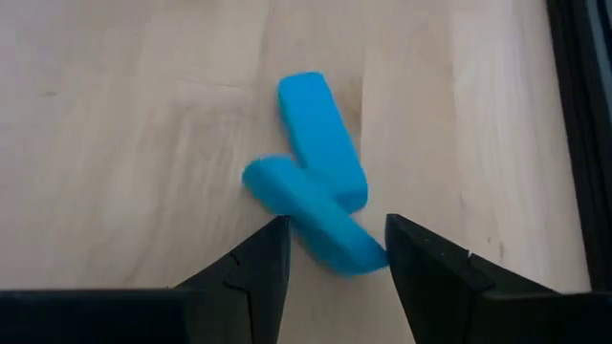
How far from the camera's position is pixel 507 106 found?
0.483 feet

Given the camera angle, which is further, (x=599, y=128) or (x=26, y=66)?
(x=599, y=128)

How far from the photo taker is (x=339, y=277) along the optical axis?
11.3cm

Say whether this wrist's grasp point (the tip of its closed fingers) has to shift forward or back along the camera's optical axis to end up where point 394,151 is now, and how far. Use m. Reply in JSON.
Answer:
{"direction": "forward", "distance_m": 0.020}

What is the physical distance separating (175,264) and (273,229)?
4.0cm

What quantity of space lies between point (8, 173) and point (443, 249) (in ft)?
0.445

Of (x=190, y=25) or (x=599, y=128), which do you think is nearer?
(x=190, y=25)

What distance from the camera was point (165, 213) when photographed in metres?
0.107

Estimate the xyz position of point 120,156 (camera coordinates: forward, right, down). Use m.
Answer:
(0.108, -0.066, -0.006)

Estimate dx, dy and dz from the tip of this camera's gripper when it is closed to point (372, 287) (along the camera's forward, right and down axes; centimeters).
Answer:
(0.5, 1.4, 2.4)

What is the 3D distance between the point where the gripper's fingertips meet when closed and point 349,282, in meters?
0.023

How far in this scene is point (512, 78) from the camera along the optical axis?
0.500 ft

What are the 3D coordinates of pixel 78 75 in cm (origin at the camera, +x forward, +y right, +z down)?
(11.2, -8.4, -3.6)

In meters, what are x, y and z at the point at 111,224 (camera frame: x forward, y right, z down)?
(0.103, -0.066, 0.017)

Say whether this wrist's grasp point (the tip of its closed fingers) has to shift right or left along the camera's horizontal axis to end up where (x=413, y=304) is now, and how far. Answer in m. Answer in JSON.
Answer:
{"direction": "right", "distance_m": 0.018}

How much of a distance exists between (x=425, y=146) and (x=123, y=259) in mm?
123

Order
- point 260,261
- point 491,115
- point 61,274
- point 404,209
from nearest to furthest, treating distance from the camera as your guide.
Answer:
point 260,261
point 61,274
point 404,209
point 491,115

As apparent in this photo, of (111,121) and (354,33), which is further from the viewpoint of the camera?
(354,33)

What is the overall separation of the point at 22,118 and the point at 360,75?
12.8 cm

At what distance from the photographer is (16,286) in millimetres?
93

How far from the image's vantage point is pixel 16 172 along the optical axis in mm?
101

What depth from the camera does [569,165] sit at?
0.146m

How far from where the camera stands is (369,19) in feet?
0.473

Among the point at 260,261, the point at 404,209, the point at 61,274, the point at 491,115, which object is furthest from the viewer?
the point at 491,115

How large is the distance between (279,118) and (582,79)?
158 millimetres

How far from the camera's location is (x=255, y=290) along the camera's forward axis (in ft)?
0.203

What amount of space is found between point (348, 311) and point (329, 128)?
67 millimetres
